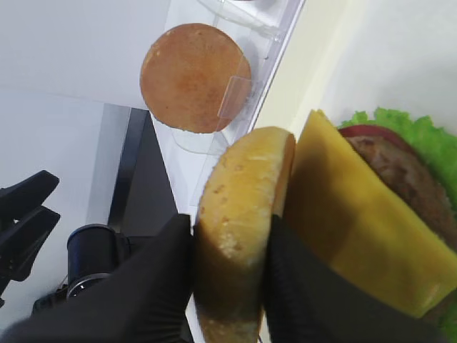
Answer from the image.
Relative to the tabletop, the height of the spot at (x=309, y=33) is 15 mm.
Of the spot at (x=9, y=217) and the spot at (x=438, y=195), the spot at (x=9, y=217) is higher.
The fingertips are 95 mm off the tabletop.
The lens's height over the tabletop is 149 mm.
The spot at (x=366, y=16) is 0 mm above the tabletop.
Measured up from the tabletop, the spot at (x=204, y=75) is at 51 mm.
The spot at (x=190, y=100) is 57 mm above the tabletop.
